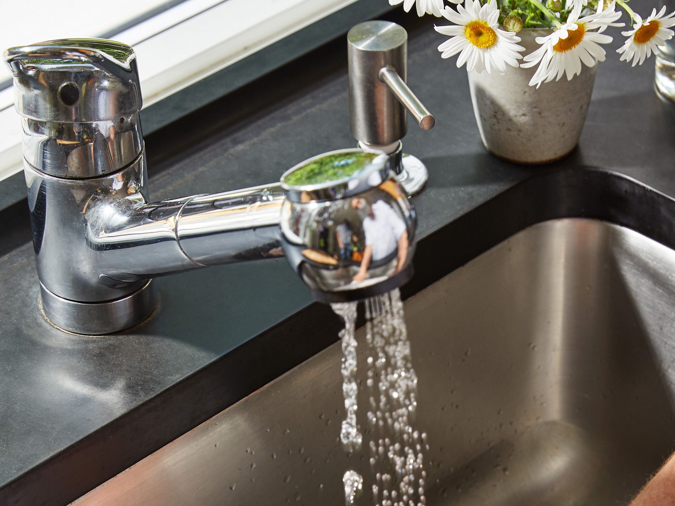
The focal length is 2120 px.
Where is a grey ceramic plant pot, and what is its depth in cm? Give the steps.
Position in the image: (530, 113)
Opposite edges: (473, 110), (587, 114)
Span in the image = √((587 - 473)² + (114 - 110)²) = 114 px
True span ≈ 6.7 cm
Depth = focal length × true span / span in the image = 2120 × 6.7 / 114 = 124.6 cm
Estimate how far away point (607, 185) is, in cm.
128.4
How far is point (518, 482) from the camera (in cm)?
137.4
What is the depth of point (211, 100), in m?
1.30
